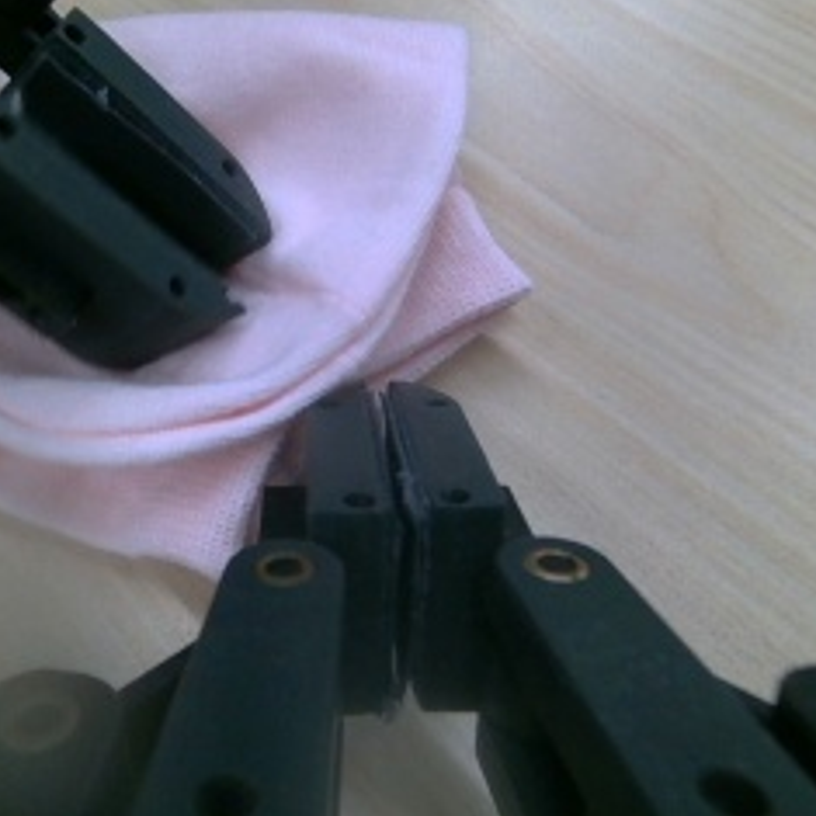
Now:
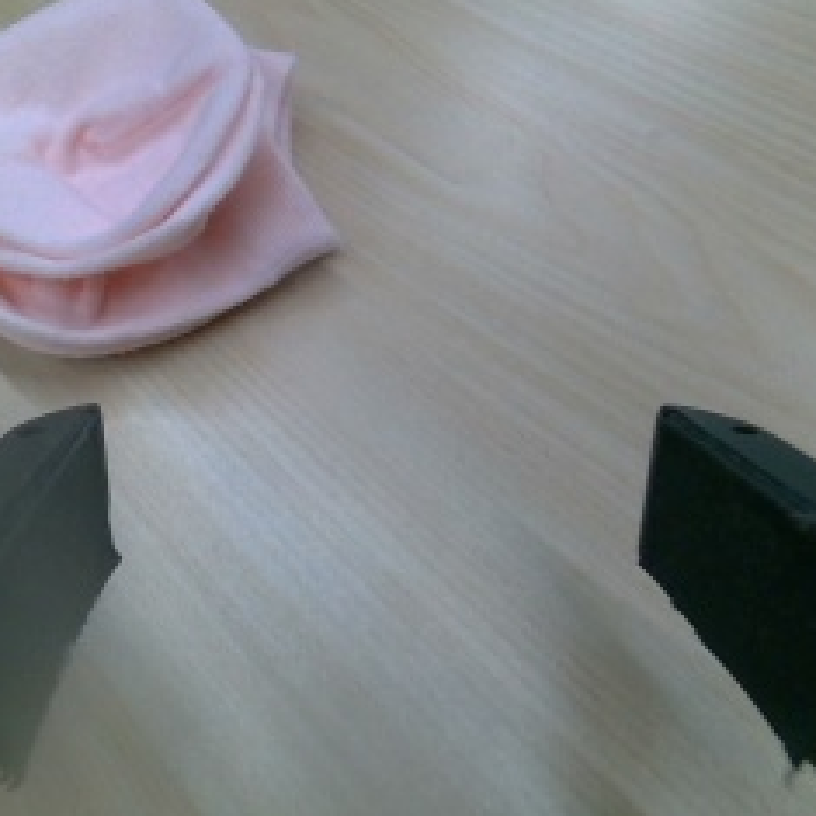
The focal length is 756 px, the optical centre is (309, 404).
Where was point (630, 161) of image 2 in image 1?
out of view
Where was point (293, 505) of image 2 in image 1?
hidden
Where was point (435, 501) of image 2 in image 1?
hidden
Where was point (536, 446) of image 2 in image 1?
[751, 626]
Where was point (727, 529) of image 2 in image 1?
on the gripper
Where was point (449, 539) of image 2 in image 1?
hidden
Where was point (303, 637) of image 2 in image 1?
out of view
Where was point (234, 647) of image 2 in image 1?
out of view
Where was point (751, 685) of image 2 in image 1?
on the gripper
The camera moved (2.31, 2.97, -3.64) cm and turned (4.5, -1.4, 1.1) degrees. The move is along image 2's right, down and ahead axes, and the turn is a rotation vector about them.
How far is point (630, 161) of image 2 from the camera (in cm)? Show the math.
In image 1: out of view, so can't triangulate
Depth ≈ 17.9 cm
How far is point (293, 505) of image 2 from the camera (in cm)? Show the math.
In image 1: hidden, so can't triangulate
Depth ≈ 13.0 cm
